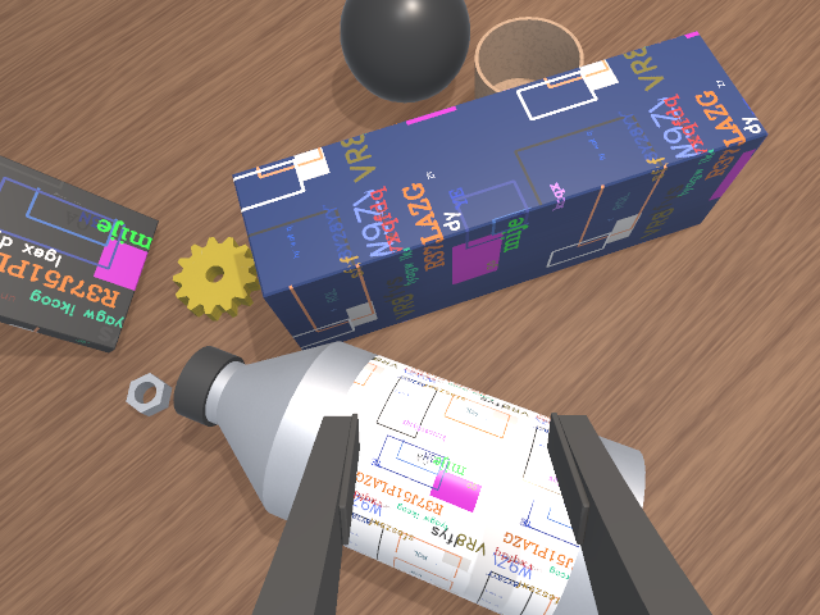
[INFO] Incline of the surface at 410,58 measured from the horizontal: 64 degrees
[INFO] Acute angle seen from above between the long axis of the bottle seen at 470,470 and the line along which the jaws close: 22 degrees
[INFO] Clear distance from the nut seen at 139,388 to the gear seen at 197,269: 34 mm
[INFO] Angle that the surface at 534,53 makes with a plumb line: 3 degrees
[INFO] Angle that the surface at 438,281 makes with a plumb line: 0 degrees
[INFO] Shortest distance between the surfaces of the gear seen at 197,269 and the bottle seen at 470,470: 34 mm
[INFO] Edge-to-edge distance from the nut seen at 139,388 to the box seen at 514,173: 64 mm
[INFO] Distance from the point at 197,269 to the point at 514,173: 160 mm
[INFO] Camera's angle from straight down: 22 degrees
